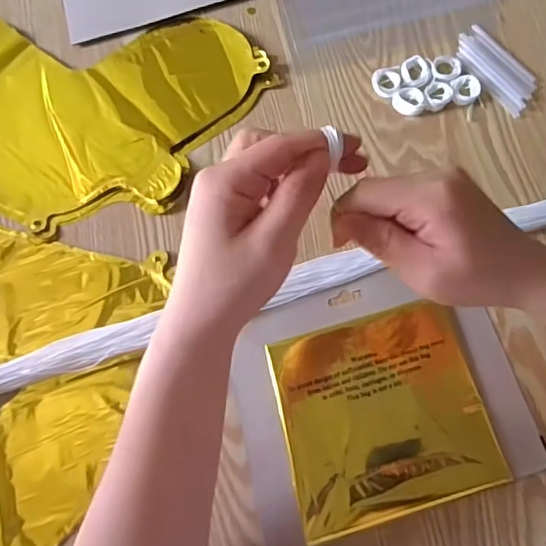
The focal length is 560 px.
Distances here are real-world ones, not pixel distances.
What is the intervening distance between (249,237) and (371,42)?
0.330 m

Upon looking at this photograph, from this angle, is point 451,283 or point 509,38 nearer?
point 451,283

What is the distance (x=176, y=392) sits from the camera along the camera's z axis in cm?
28.4

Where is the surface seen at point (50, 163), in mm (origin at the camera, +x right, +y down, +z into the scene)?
(-189, -99, 508)

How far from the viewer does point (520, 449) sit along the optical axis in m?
0.380

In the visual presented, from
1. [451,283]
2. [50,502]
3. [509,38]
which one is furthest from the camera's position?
[509,38]

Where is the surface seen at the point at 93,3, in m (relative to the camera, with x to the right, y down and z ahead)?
(-0.179, -0.275, 0.568)

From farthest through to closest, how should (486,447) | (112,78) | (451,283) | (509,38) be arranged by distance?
(112,78)
(509,38)
(486,447)
(451,283)

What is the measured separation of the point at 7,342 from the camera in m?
0.463

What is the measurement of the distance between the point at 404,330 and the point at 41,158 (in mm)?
356

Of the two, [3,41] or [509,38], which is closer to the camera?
[509,38]

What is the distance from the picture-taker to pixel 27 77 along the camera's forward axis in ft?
1.789

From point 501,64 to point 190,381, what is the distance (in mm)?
379

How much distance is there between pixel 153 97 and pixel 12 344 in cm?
23.2

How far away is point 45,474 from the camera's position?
0.431m

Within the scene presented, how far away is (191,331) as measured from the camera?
274 millimetres

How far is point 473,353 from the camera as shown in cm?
40.1

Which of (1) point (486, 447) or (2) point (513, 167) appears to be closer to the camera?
(1) point (486, 447)

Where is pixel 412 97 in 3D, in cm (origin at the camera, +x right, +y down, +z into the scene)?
(12.2, -15.4, 46.2)

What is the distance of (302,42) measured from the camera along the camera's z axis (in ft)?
1.671

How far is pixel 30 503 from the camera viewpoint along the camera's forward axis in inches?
16.73

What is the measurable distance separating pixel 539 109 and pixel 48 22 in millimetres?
478

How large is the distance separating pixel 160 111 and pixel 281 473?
1.033 feet
